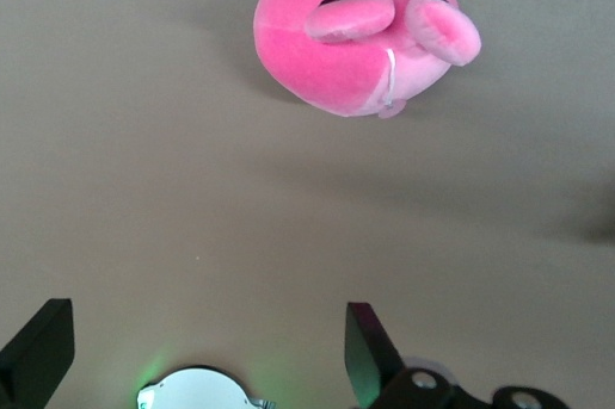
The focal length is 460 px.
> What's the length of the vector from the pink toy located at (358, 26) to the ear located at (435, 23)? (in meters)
0.053 meters
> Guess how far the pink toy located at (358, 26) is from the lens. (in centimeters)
31.1 centimeters
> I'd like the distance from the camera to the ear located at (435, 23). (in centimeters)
31.4 centimeters
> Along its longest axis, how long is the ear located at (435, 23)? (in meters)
0.060 meters
